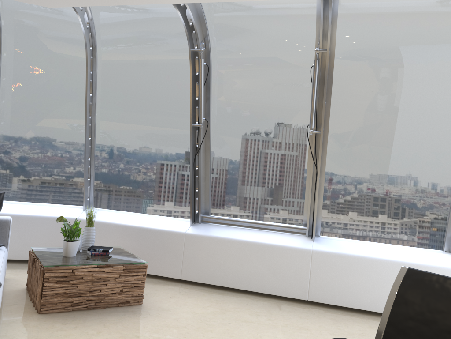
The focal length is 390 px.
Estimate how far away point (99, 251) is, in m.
4.058
